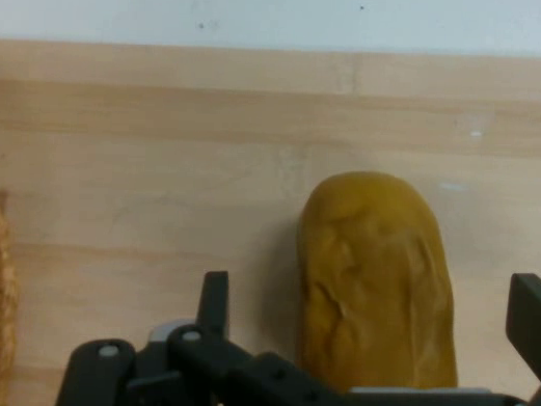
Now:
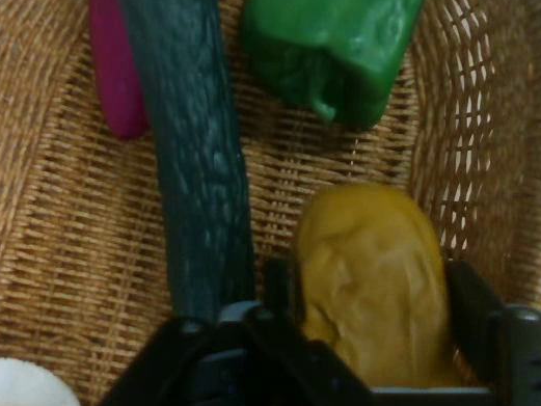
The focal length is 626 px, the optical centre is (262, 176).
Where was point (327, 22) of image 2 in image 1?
out of view
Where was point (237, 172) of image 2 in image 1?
out of view
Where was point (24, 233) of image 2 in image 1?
out of view
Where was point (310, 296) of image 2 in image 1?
moved
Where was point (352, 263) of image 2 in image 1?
moved
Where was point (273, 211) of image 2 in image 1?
out of view
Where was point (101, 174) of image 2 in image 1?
out of view
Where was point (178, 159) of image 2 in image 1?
out of view
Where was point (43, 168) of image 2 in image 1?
out of view
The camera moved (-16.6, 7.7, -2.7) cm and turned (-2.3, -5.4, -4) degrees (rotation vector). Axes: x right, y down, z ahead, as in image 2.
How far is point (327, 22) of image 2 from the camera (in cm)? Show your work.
Same point in image 1: out of view, so can't triangulate
Depth ≈ 23.0 cm
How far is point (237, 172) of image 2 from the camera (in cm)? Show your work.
Same point in image 1: out of view, so can't triangulate
Depth ≈ 23.1 cm
